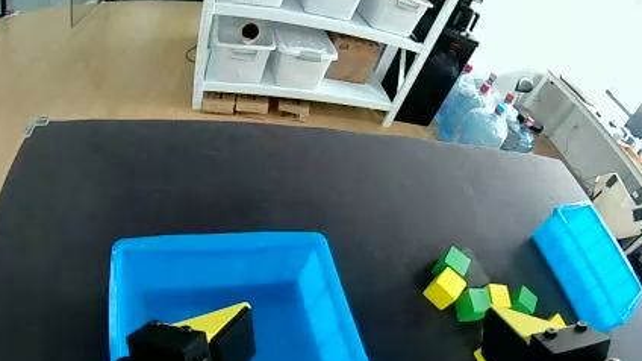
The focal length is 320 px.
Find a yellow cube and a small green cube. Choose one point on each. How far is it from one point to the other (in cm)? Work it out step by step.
Yellow cube: at (445, 288), depth ≈ 31.9 cm
Small green cube: at (526, 301), depth ≈ 35.2 cm
Gap across the image ≈ 12.3 cm
Depth gap = 35.2 − 31.9 = 3.3 cm
Total distance = √(gap across the image² + depth gap²) = √(12.3² + 3.3²) = 12.7 cm
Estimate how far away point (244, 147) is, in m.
0.37
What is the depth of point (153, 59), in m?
1.50
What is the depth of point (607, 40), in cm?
251.8
